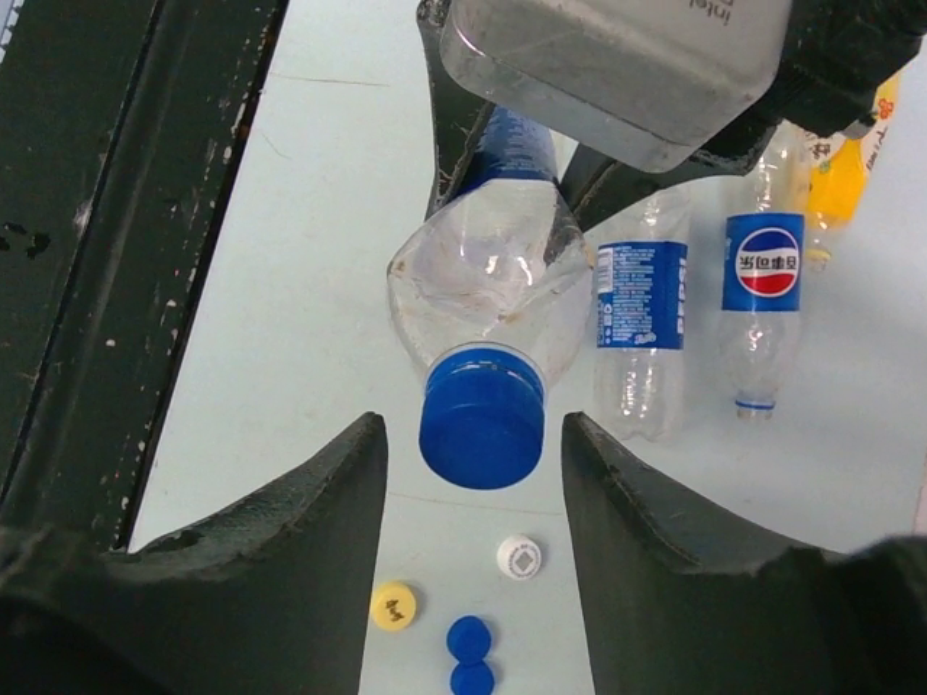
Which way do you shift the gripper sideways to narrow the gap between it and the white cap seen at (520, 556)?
right
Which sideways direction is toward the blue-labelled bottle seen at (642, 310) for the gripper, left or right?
right
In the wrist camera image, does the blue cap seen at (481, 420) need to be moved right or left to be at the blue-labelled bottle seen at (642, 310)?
right
